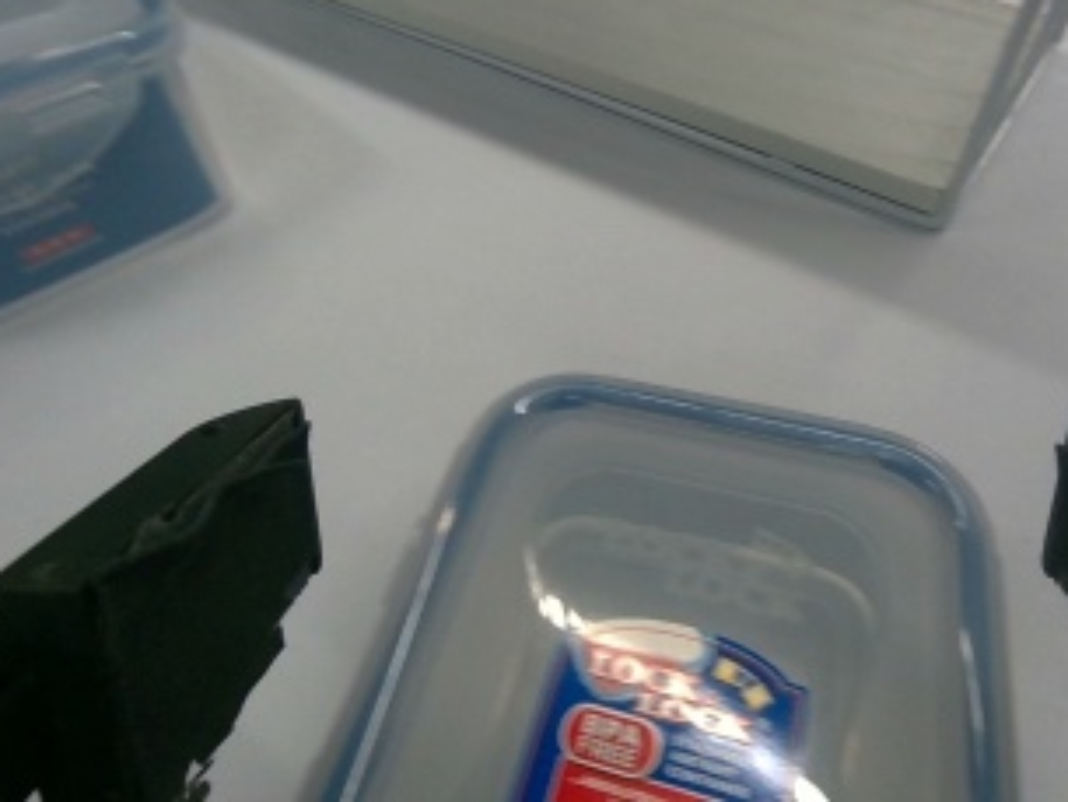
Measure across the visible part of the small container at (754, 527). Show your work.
True size ~ 13.2 cm
Edges: (414, 590), (989, 590)
Size in pixels = 989 - 414 = 575 px
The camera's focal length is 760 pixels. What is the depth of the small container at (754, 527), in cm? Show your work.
Depth = focal length * true size / size in pixels = 760 * 13.2 / 575 = 17.4 cm
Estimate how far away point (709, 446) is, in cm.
20.0
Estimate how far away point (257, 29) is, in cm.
34.8
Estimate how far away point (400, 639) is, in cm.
16.8
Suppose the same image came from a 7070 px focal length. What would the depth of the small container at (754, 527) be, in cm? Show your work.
Depth = focal length * true size / size in pixels = 7070 * 13.2 / 575 = 162.3 cm
